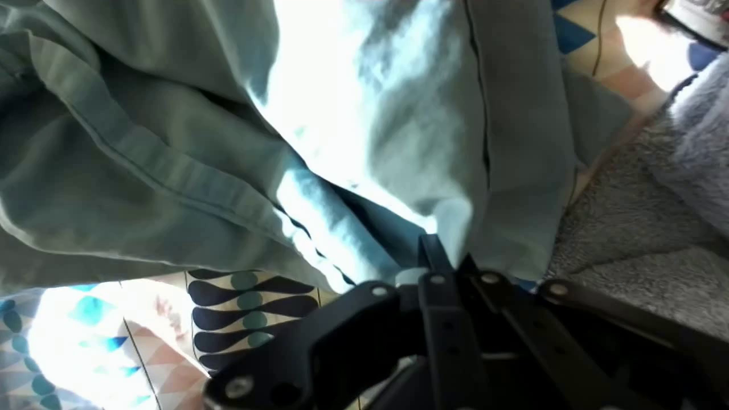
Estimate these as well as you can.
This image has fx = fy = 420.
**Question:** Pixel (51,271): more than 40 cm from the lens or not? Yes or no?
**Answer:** No.

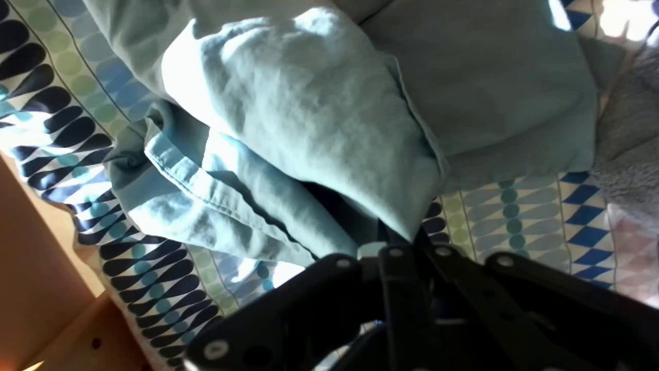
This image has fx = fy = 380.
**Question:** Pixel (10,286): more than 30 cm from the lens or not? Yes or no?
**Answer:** Yes.

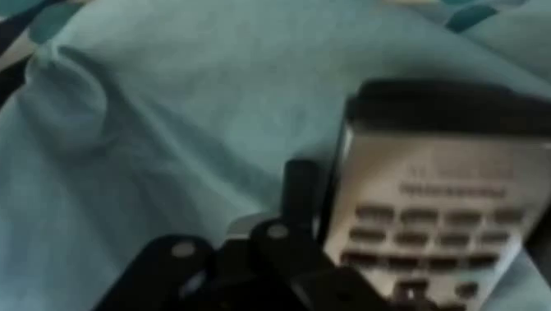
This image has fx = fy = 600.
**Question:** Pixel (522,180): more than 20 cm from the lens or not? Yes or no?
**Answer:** No.

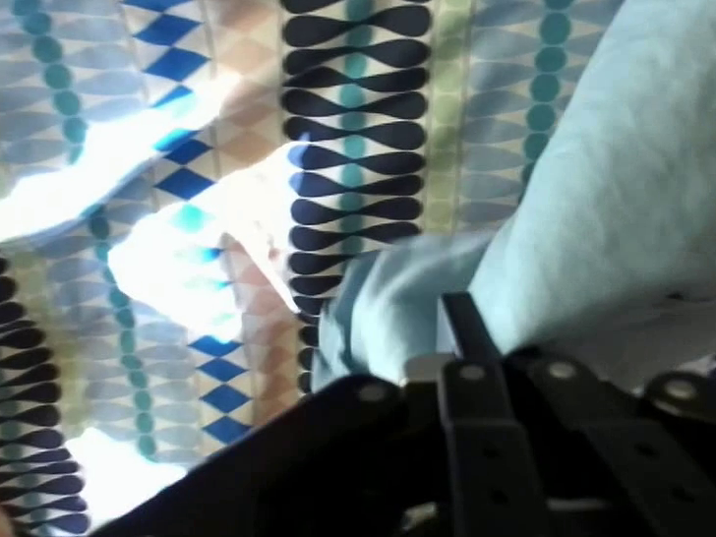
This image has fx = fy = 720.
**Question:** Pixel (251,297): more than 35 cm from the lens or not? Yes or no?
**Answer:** Yes.

